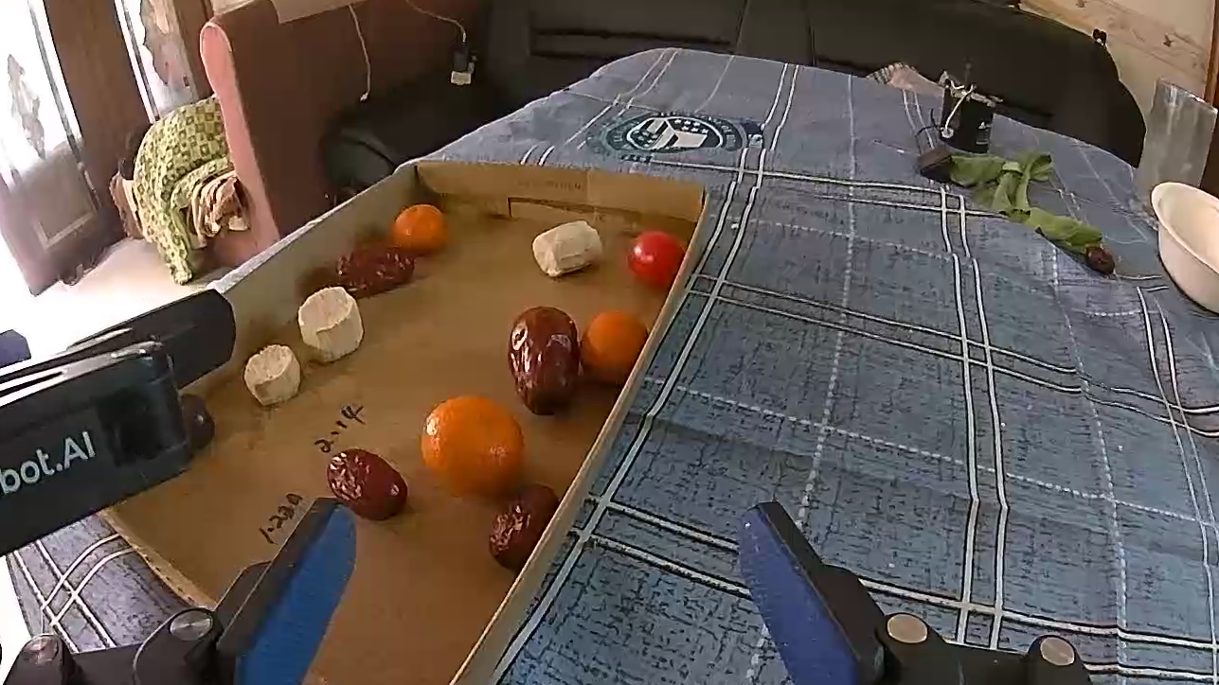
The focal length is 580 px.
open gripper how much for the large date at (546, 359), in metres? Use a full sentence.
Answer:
The real width of the large date at (546, 359) is roughly 0.028 metres.
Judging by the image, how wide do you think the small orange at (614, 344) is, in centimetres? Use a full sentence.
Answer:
To grasp the small orange at (614, 344), the gripper must open about 2.4 centimetres.
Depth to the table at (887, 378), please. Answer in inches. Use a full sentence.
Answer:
Looking through the camera, the table at (887, 378) is about 9.3 inches away.
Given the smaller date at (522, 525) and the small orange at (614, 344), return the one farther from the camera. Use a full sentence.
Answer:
Between the small orange at (614, 344) and the smaller date at (522, 525), the one that lies farther from the camera is the small orange.
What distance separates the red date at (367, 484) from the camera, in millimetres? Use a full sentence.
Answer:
From the viewpoint of this photo, the red date at (367, 484) is 191 millimetres away.
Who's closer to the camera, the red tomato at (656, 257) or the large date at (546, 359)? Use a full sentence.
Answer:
Of the red tomato at (656, 257) and the large date at (546, 359), the shallower in depth is the large date.
